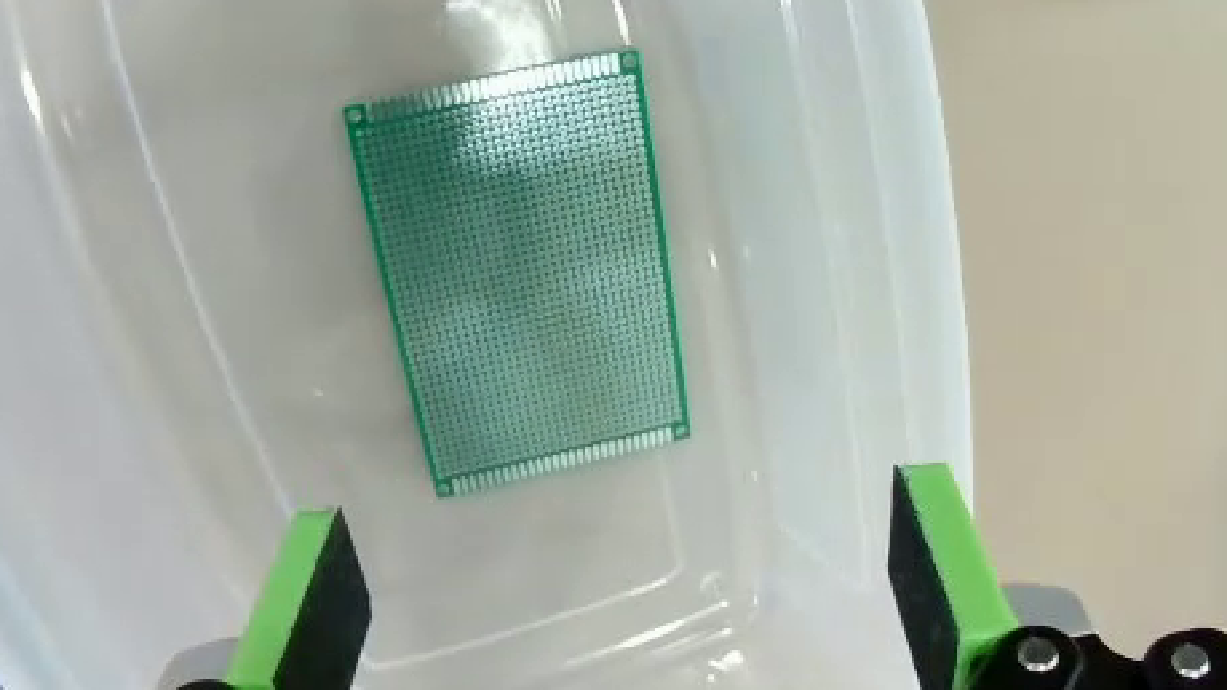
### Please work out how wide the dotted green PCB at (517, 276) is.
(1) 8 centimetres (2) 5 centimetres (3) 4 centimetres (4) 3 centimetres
(1) 8 centimetres

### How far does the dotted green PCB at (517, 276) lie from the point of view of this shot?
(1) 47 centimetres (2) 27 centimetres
(2) 27 centimetres

